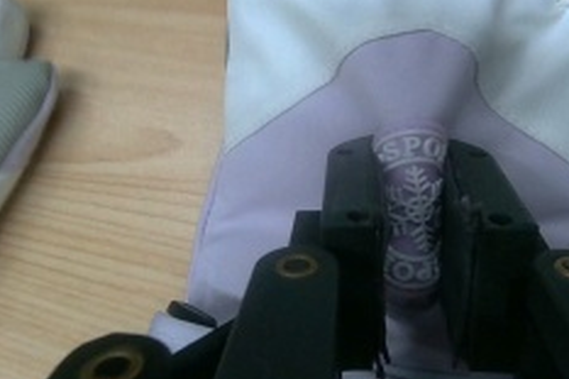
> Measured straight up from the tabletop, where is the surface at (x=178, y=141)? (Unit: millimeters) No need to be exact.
0 millimeters
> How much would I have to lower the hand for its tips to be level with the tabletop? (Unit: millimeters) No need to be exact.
39 millimeters
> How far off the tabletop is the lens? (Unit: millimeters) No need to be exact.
144 millimeters
